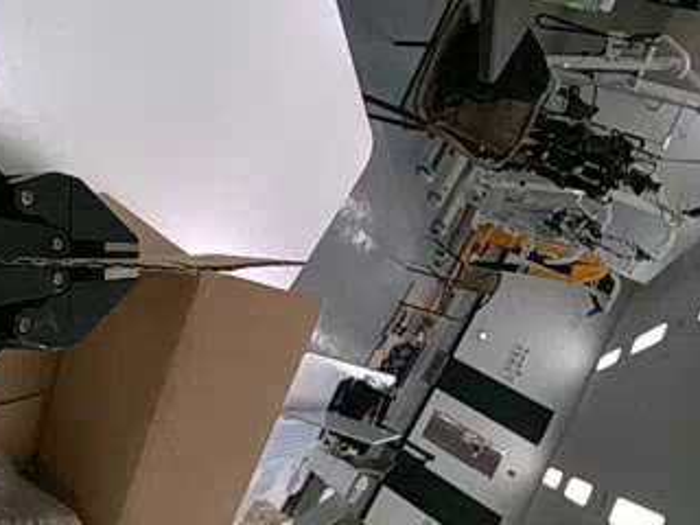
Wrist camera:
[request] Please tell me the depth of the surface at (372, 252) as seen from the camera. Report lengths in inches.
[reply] 133.4
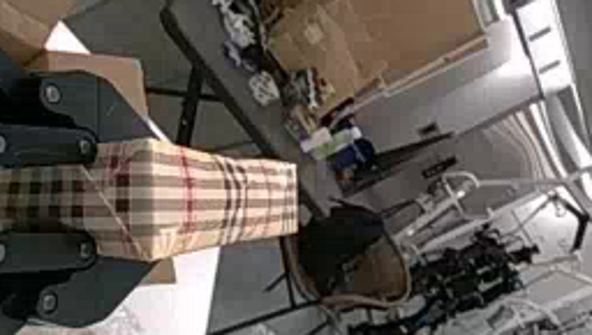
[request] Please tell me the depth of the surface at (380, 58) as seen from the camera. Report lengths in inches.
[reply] 76.7
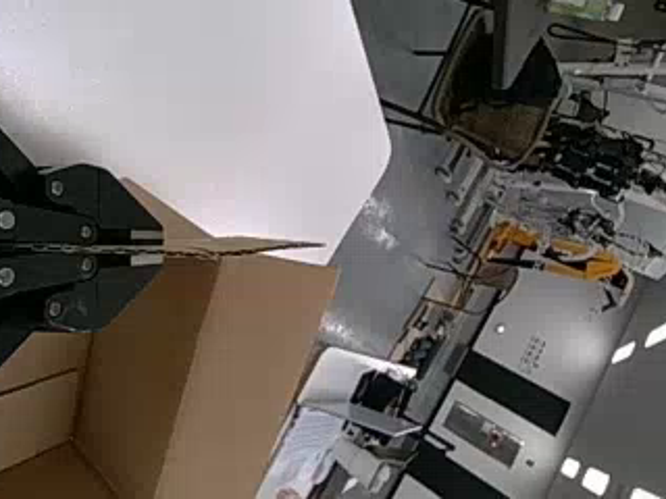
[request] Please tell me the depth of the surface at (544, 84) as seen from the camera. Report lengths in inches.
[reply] 65.1
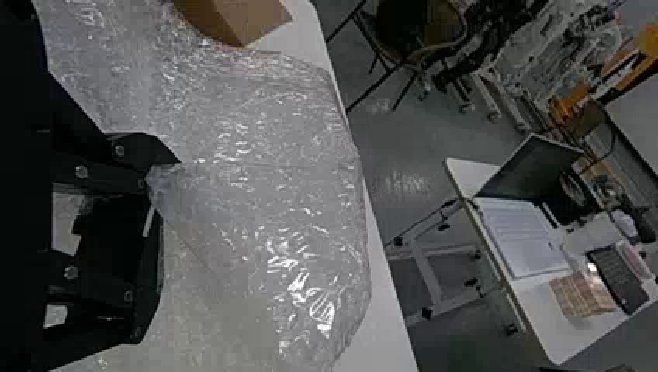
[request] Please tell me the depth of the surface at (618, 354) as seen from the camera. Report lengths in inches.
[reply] 103.5
